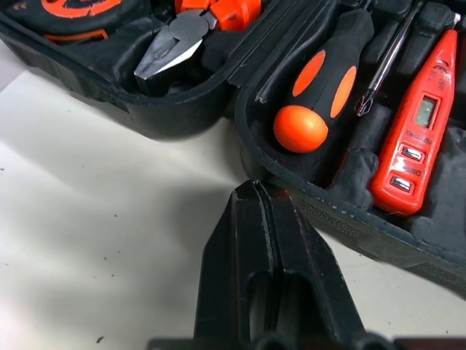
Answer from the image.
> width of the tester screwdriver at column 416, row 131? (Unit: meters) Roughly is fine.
0.02 m
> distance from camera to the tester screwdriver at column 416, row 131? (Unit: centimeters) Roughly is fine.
Depth: 11 cm.
